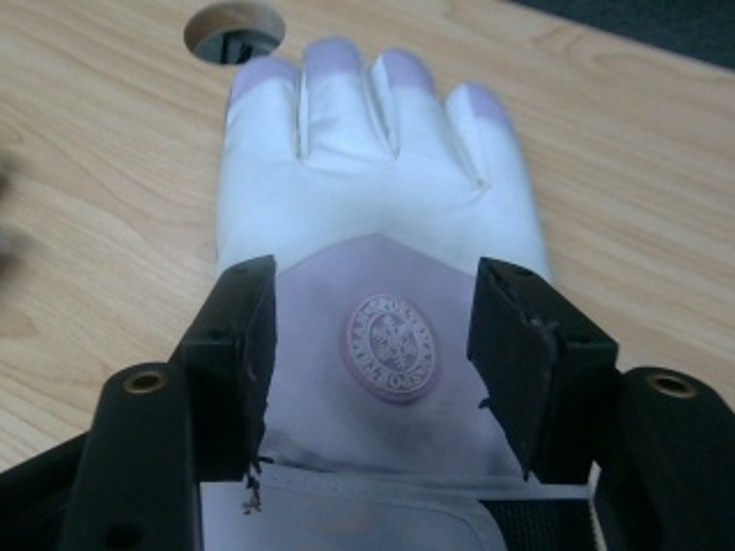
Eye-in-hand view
[request] Please report the distance between the lens and the glove at pixel 380,230. Round it.
[reply] 6 inches
[request] Please report the distance between the lens and the spot at pixel 76,120. Round it.
[reply] 8 inches
[request] Please report the distance between the lens and the spot at pixel 136,81. Round it.
[reply] 9 inches
[request] Please report the distance between the lens and the spot at pixel 155,122. Round it.
[reply] 8 inches
[request] Please report the distance between the lens and the spot at pixel 706,83. Round it.
[reply] 10 inches
[request] Please report the distance between the lens and the spot at pixel 26,251. Round it.
[reply] 7 inches
[request] In this picture, how far from the camera is the spot at pixel 407,317? Round it.
[reply] 5 inches
